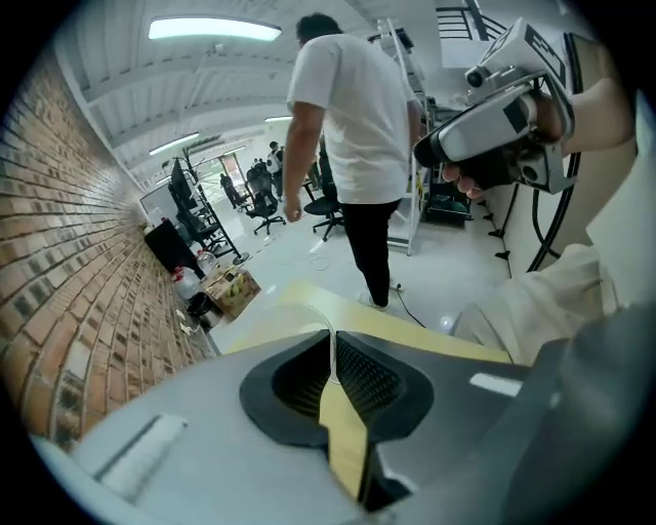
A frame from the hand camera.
Q: Calculate the distance from point (250, 190) to point (223, 305).
A) 6.1 ft
B) 1.8 ft
C) 3.3 ft
D) 11.2 ft
A: A) 6.1 ft
Q: I need to know which of point (250, 190) and point (254, 151) is farther from the camera.
A) point (254, 151)
B) point (250, 190)
A: A) point (254, 151)
Q: Estimate the distance from the camera to point (465, 243).
A) 4.7 ft
B) 2.1 ft
C) 10.2 ft
D) 1.0 ft
A: A) 4.7 ft
Q: Which lies at the greater depth: point (223, 305) or point (222, 248)?
A) point (222, 248)
B) point (223, 305)
A: A) point (222, 248)
Q: How far is point (218, 240) from me, looking through this camera?
A) 78.9 ft
B) 18.5 ft
C) 8.9 ft
D) 38.2 ft
A: C) 8.9 ft
Q: Tell me the distance between the camera and point (230, 210).
A) 12.2 ft
B) 19.8 ft
A: A) 12.2 ft
Q: How far apart, point to point, are point (218, 240) and point (230, 210)?
A) 4.8 ft
B) 2.6 ft
A: A) 4.8 ft
